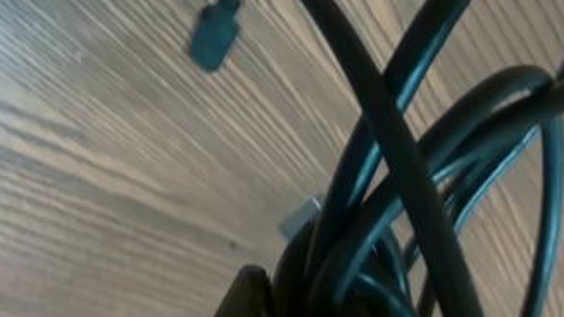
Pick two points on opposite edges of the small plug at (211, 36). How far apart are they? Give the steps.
Actual size ≈ 3.3 cm
Opposite edges: (198, 64), (227, 7)
Size in the image = √((227 − 198)² + (64 − 7)²) = 64 px
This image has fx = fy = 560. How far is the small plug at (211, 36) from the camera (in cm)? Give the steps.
Depth = focal length × actual size / size in the image = 560 × 3.3 / 64 = 28.9 cm
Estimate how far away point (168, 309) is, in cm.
38.0
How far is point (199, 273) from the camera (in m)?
0.371
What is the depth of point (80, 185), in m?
0.294
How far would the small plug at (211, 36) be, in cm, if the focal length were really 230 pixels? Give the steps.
Depth = focal length × actual size / size in the image = 230 × 3.3 / 64 = 11.9 cm
